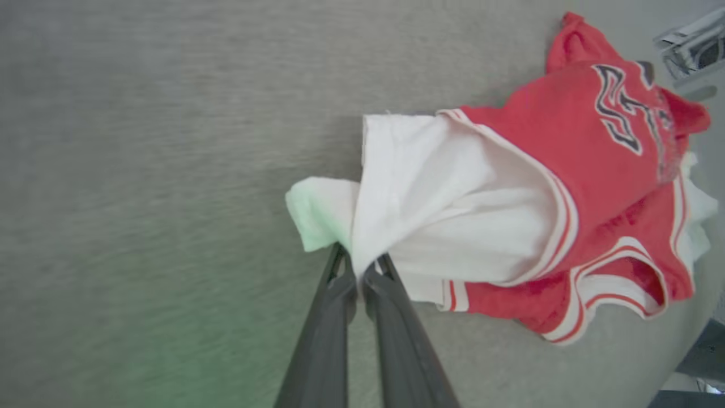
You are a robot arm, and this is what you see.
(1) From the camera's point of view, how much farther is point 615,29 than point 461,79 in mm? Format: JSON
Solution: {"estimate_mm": 130}
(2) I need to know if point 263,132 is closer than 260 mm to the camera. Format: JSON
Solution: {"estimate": true}
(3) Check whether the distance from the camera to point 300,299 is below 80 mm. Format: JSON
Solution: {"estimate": false}
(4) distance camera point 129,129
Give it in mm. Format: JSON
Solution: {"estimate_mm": 123}
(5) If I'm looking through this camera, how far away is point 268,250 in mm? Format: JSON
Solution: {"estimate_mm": 128}
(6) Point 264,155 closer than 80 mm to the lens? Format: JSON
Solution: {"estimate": false}
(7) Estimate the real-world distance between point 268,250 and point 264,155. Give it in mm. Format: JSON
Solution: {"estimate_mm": 47}
